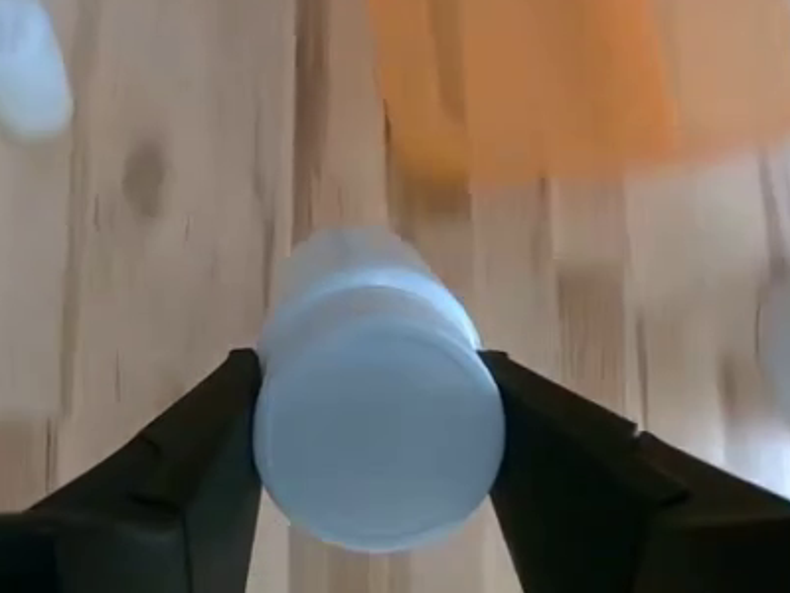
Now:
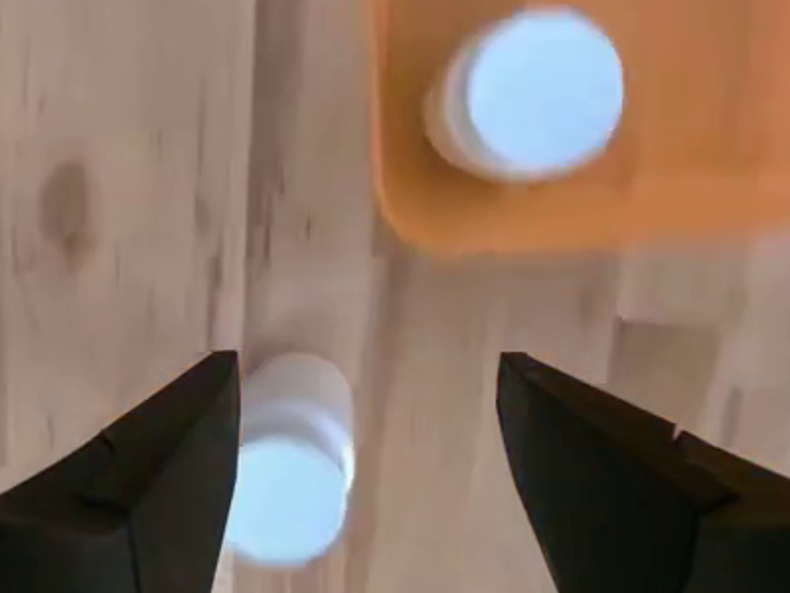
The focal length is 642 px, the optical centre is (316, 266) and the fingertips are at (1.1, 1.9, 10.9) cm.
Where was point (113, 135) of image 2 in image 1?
[187, 123]
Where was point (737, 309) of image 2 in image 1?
[627, 251]
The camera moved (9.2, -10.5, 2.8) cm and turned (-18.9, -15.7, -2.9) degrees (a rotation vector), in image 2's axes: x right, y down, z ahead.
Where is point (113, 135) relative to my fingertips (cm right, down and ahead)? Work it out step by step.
Same point in image 1: (187, 123)
Lens distortion: small
Without the rotation = (187, 123) rotated by (18.9, 15.7, 2.9) degrees = (375, -126)
Parallax in x = 375 - 113 = 262 px
Pixels from centre = 375 - 316 = 59 px
Depth = (focal length * move right - pixels from centre * move ahead) / parallax = (642 * 9.2 - 59 * 2.8) / 262 = (5906.4 - 165.2) / 262 = 5741.2 / 262 = 21.9 cm
Right of the camera = (x - centre x) * depth / focal length = (113 - 316) * 21.9 / 642 = -6.9 cm
Down from the camera = (y - centre y) * depth / focal length = (135 - 266) * 21.9 / 642 = -4.5 cm
From the fingertips = (right, down, depth) - fingertips = (-6.9, -4.5, 21.9) - (1.1, 1.9, 10.9) = (-8.0, -6.4, 11.0) cm
Between the fingers? no
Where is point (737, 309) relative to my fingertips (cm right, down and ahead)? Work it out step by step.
Same point in image 1: (627, 251)
Lens distortion: small
Without the rotation = (627, 251) rotated by (18.9, 15.7, 2.9) degrees = (927, 27)
Parallax in y = 27 - 309 = -282 px
Pixels from centre = 27 - 266 = -239 px
Depth = (focal length * move down - pixels from centre * move ahead) / parallax = (642 * (-10.5) - (-239) * 2.8) / (-282) = (-6741 - (-669.2)) / (-282) = -6071.8 / (-282) = 21.5 cm
Right of the camera ≈ 14.3 cm
Down from the camera ≈ 1.5 cm
From the fingertips = (right, down, depth) - fingertips = (14.3, 1.5, 21.5) - (1.1, 1.9, 10.9) = (13.2, -0.4, 10.6) cm
Between the fingers? no
